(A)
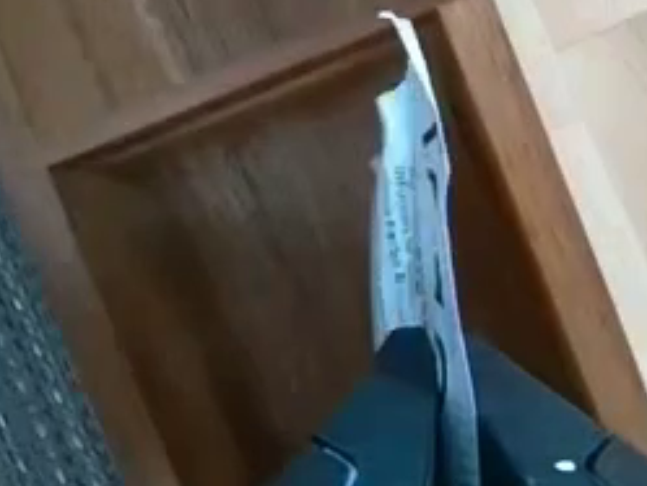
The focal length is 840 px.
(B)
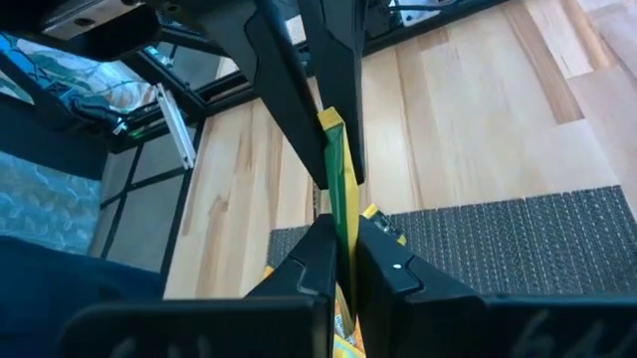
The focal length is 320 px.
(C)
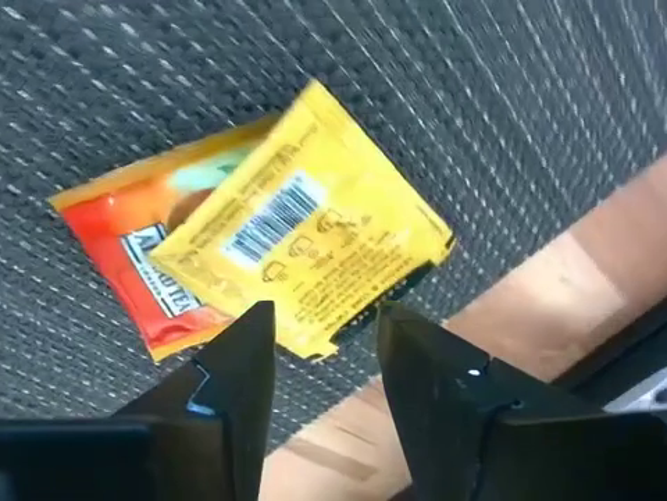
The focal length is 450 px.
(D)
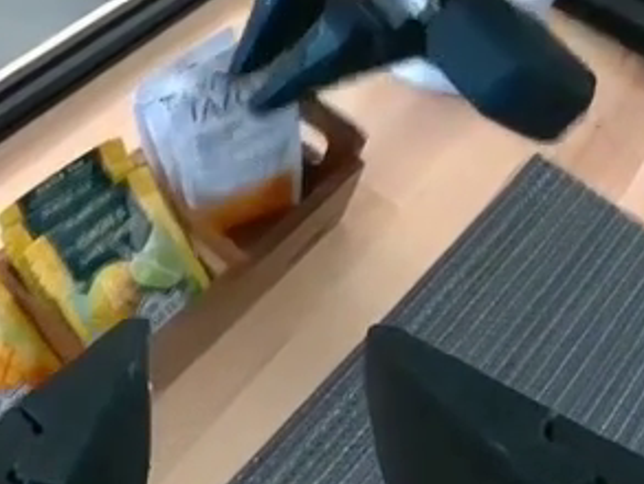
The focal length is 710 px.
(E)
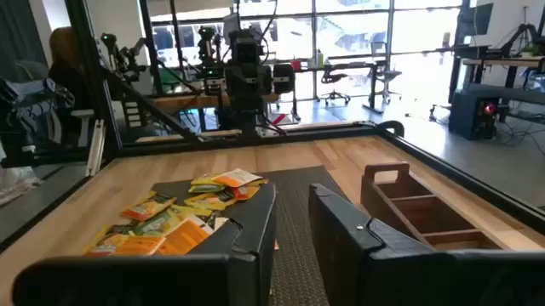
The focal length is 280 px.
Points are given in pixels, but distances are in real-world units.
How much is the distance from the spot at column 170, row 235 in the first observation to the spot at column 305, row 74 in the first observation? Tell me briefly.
~4.2 centimeters
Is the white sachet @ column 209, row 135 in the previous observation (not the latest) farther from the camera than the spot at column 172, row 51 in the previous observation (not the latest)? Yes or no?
No
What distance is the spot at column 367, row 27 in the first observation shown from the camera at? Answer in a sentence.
I'd estimate 16.3 centimeters.
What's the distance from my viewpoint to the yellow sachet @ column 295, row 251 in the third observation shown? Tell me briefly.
Approximately 13.5 centimeters.
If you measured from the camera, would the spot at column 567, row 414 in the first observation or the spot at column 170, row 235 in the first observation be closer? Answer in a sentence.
The spot at column 567, row 414 in the first observation is nearer the lens.
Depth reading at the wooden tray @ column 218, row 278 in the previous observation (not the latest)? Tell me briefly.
About 29.4 centimeters from the camera.
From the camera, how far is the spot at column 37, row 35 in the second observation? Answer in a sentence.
It's about 11.6 centimeters away.
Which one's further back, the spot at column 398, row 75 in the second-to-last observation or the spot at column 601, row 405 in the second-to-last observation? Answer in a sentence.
The spot at column 398, row 75 in the second-to-last observation sits farther back.
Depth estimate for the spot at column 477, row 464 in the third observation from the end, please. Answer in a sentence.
It's about 6.6 centimeters away.
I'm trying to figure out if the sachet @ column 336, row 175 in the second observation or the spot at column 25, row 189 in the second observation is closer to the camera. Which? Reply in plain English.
The sachet @ column 336, row 175 in the second observation, by the look of it.
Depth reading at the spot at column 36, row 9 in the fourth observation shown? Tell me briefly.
Roughly 165.9 centimeters.
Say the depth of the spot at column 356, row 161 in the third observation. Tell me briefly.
Maybe 12.5 centimeters.
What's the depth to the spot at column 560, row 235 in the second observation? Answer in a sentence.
It's roughly 27.5 centimeters from the lens.
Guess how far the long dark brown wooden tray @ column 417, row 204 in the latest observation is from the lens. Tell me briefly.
About 37.1 centimeters from the camera.
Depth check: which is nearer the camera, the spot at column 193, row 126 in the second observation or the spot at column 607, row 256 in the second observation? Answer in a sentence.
That would be the spot at column 607, row 256 in the second observation.
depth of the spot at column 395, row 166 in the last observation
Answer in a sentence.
That's 44.1 centimeters.
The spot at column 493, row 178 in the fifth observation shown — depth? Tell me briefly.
About 221.6 centimeters from the camera.
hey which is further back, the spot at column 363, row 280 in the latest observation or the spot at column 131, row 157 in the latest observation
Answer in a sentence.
That would be the spot at column 131, row 157 in the latest observation.
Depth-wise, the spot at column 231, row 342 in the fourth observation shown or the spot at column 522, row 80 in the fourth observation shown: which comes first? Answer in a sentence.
The spot at column 522, row 80 in the fourth observation shown is nearer.
